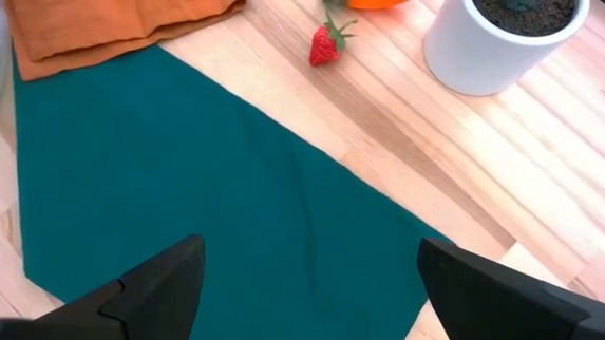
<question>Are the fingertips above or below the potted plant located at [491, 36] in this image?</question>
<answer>Below.</answer>
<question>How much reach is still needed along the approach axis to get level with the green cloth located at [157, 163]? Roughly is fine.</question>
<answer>20 cm.</answer>
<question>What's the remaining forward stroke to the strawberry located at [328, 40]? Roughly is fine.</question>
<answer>24 cm.</answer>
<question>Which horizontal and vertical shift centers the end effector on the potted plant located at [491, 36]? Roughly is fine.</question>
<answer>Right 15 cm / up 8 cm.</answer>
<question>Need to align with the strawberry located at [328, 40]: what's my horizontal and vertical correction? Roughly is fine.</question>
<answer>Right 4 cm / up 8 cm.</answer>
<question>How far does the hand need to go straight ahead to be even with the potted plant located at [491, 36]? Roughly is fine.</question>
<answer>18 cm.</answer>
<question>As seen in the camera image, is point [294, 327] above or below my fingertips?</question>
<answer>Below.</answer>
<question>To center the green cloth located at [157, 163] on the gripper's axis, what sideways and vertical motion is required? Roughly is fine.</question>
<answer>Left 12 cm / down 3 cm.</answer>
